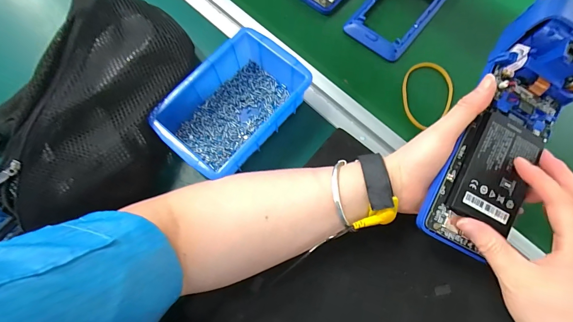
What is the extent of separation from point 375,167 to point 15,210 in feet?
1.099

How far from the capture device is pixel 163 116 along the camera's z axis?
301mm

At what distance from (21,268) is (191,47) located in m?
0.262

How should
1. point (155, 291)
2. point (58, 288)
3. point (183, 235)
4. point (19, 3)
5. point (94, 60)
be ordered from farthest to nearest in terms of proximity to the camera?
point (19, 3) → point (94, 60) → point (183, 235) → point (155, 291) → point (58, 288)

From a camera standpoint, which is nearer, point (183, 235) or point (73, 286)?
point (73, 286)

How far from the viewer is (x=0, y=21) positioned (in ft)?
1.465

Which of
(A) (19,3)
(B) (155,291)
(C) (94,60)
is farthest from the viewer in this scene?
(A) (19,3)

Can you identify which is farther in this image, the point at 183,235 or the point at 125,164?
the point at 125,164

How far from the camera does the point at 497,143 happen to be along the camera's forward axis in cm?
25.1

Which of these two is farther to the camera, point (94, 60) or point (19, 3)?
point (19, 3)

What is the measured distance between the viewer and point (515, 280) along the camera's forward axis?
0.720 ft

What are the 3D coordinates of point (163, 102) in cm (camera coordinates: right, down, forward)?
(-12.2, -5.8, 29.7)

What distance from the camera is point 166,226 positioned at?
0.235 metres

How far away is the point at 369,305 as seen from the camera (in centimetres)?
28.7

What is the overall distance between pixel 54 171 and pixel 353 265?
29.6cm

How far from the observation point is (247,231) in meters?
0.242

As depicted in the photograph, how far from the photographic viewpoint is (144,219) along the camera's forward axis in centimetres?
23.2

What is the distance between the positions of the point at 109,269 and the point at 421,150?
0.822 feet

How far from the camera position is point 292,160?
33.3 cm

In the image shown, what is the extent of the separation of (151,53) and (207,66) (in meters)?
0.061

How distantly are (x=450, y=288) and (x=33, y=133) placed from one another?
0.415 m

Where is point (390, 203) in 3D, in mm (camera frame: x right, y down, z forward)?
(89, 36, 254)

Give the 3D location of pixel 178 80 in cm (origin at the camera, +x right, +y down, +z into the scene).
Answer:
(-11.1, -8.4, 30.8)
